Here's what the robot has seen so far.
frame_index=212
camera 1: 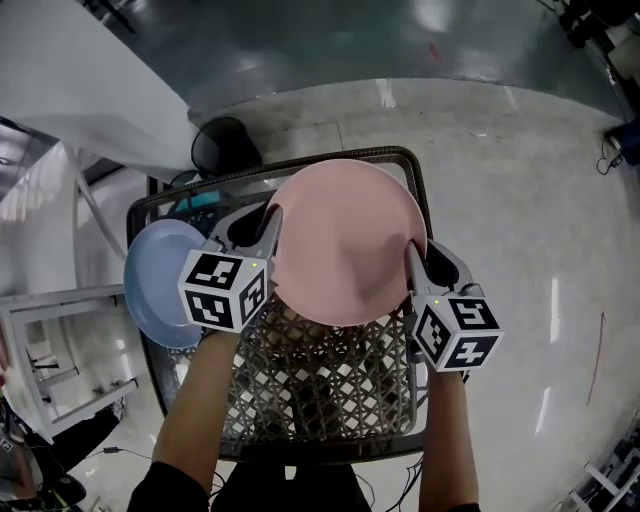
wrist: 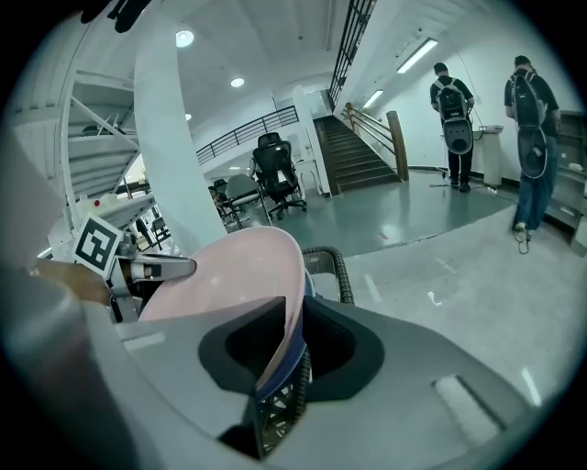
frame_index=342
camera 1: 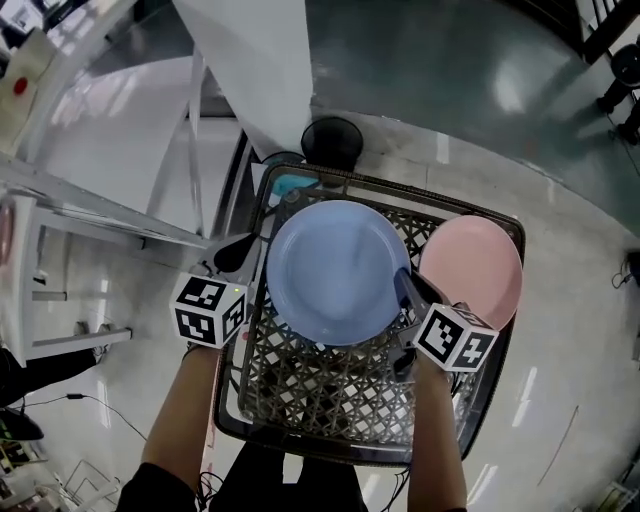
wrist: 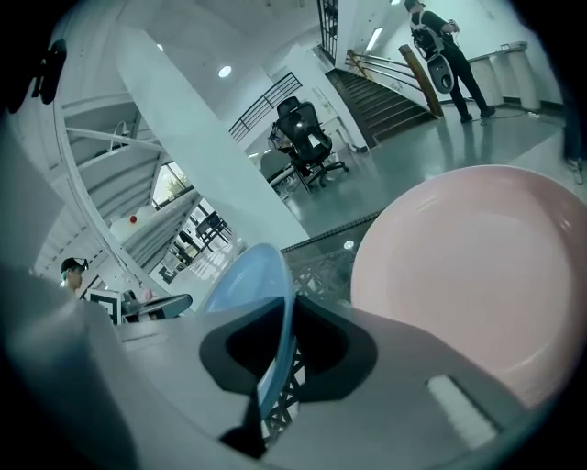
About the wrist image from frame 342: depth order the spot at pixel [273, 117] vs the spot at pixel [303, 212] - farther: spot at pixel [273, 117]
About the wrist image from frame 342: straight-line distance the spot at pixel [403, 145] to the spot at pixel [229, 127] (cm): 655
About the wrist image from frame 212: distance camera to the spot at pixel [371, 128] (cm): 274
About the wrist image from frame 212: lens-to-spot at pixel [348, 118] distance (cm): 336
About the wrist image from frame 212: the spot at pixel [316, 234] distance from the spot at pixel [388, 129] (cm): 251
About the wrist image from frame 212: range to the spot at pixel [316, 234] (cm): 119
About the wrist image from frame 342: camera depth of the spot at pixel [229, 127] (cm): 497
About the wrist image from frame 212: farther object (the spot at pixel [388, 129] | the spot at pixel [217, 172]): spot at pixel [217, 172]
